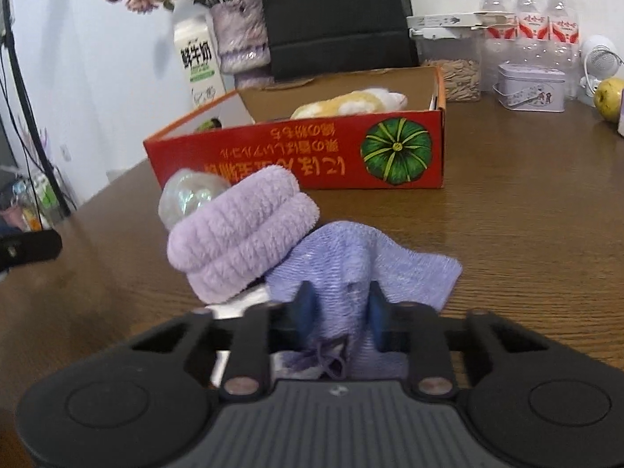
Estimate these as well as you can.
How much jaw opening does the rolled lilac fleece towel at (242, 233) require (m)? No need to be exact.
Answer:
Somewhere near 0.06 m.
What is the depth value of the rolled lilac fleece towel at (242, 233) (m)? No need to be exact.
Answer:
The rolled lilac fleece towel at (242, 233) sits about 0.19 m away.
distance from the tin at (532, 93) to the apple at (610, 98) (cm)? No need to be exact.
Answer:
roughly 13 cm
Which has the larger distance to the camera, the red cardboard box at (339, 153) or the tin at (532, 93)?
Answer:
Farther: the tin
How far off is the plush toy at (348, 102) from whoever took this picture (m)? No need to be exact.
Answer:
Roughly 0.29 m.
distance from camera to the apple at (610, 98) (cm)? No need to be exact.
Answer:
I'd estimate 33 cm.
